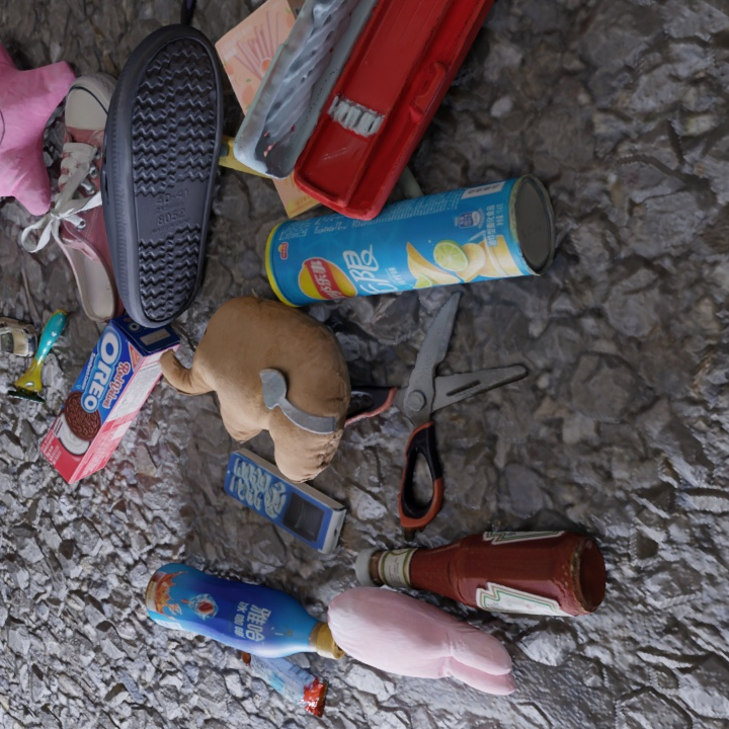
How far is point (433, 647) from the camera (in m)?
0.735
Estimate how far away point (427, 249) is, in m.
0.661
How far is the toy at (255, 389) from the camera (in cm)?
80.9
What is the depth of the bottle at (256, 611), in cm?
89.2
